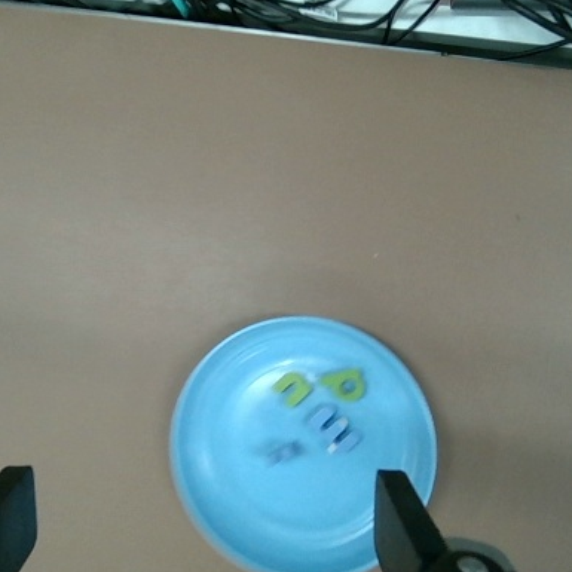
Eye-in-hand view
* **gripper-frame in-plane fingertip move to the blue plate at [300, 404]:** Right 5.7 cm; down 5.9 cm.
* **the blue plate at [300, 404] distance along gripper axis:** 28.8 cm.
